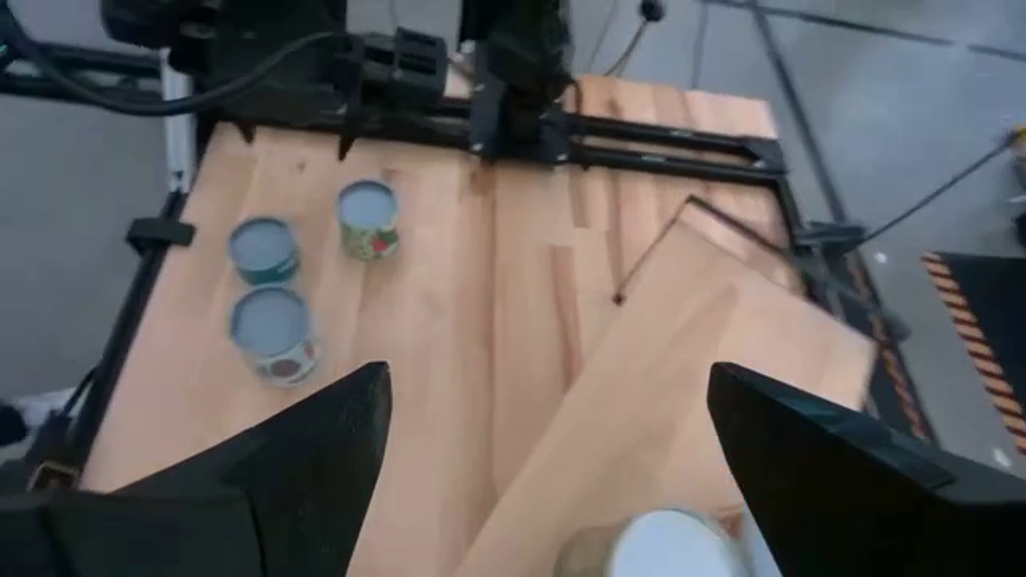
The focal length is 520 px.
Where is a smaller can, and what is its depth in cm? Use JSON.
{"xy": [262, 241], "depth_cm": 51.4}
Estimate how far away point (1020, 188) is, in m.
2.36
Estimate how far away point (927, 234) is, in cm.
208.3
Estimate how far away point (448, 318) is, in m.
0.54
